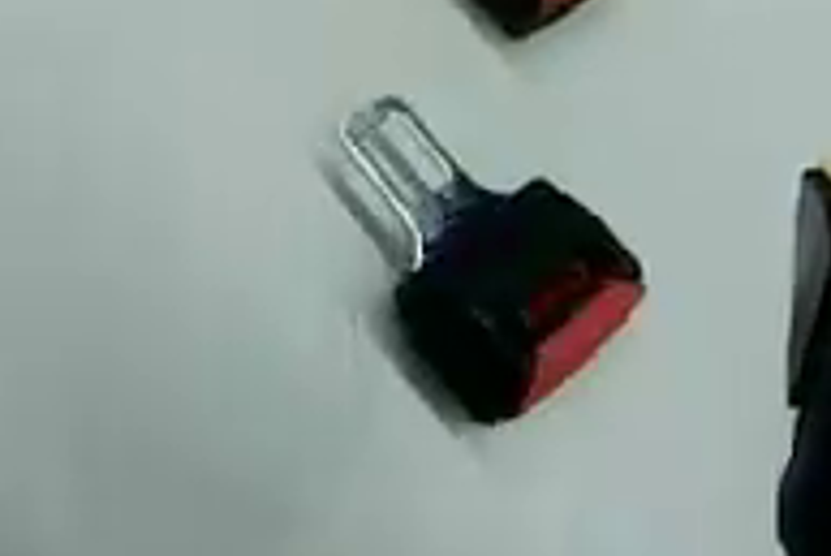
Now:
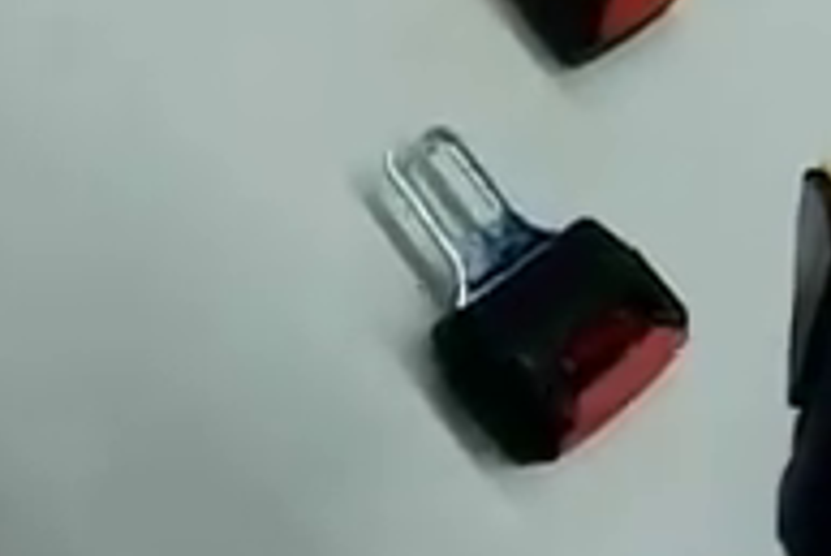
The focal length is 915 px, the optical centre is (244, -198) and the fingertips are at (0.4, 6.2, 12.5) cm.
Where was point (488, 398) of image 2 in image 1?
[450, 358]
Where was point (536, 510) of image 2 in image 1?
[500, 465]
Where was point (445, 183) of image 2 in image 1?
[396, 150]
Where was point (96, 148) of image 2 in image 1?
[56, 131]
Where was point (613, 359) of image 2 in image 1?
[570, 313]
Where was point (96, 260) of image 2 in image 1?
[60, 238]
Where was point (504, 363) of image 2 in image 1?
[463, 323]
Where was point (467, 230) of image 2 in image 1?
[420, 195]
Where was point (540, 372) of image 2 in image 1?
[498, 330]
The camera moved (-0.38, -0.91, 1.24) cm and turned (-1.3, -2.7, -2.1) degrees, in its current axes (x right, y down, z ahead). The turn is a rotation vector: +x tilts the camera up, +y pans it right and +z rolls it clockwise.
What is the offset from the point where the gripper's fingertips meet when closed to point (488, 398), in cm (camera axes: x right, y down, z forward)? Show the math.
In image 1: (450, 358)
Lens distortion: too large to triangulate
Depth ≈ 18.3 cm
Right of the camera ≈ 5.9 cm
Down from the camera ≈ 14.5 cm
From the fingertips = (right, down, depth) - fingertips = (5.9, 14.5, 18.3) - (0.4, 6.2, 12.5) = (5.5, 8.3, 5.8) cm
Would closing now pinch that exact spot? no
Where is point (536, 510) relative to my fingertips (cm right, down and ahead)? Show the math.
In image 1: (500, 465)
Lens distortion: too large to triangulate
Depth ≈ 17.0 cm
Right of the camera ≈ 7.3 cm
Down from the camera ≈ 17.8 cm
From the fingertips = (right, down, depth) - fingertips = (7.3, 17.8, 17.0) - (0.4, 6.2, 12.5) = (6.9, 11.6, 4.5) cm
Would closing now pinch that exact spot? no
